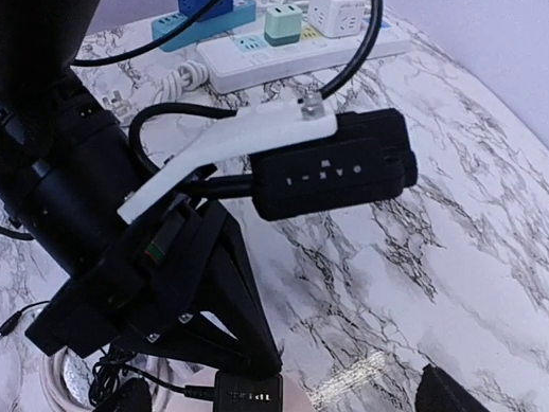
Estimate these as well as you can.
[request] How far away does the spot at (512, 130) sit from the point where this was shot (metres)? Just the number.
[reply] 0.426
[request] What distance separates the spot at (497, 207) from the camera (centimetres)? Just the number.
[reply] 34.8
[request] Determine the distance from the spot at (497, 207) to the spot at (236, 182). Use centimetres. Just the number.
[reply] 34.0
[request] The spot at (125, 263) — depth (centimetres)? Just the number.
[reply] 9.4
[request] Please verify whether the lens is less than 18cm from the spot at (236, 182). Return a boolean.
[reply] True
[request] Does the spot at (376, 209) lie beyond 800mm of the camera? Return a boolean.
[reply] False
